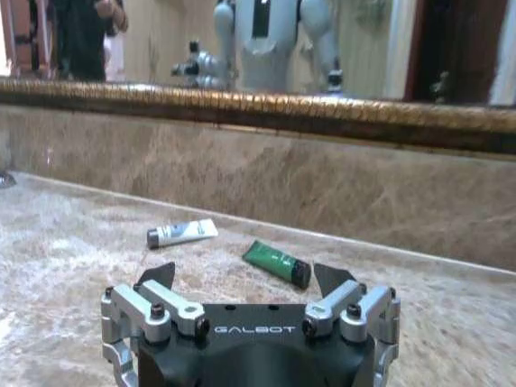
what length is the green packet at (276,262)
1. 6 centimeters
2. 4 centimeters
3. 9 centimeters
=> 3. 9 centimeters
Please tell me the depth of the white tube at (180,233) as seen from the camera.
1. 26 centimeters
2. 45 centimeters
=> 2. 45 centimeters
